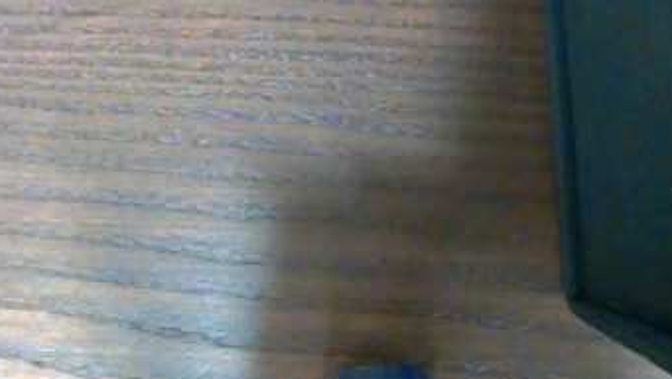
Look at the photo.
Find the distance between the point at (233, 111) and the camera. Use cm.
12 cm
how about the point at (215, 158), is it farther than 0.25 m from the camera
nope
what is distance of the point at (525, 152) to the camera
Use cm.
12 cm
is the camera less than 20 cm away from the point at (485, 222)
yep
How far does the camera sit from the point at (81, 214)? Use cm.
13 cm
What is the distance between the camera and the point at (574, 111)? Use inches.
4 in
